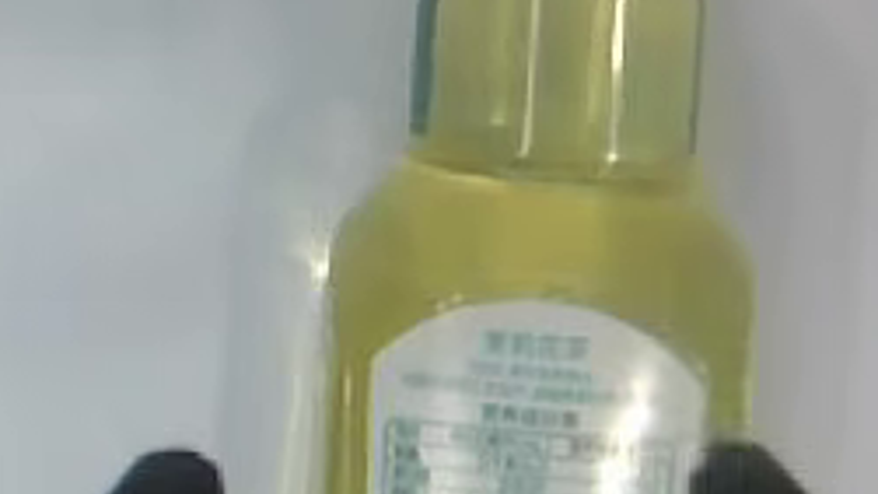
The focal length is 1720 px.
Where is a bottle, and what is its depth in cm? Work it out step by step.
Pixel: (536, 278)
Edges: (332, 363), (747, 385)
Apparent span = sqrt((747 - 332)**2 + (385 - 363)**2) = 416 px
Real span ~ 5.6 cm
Depth = focal length * real span / apparent span = 1720 * 5.6 / 416 = 23.2 cm
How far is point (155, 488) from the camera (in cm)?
11.4
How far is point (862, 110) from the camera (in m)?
0.276
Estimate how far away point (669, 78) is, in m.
0.237
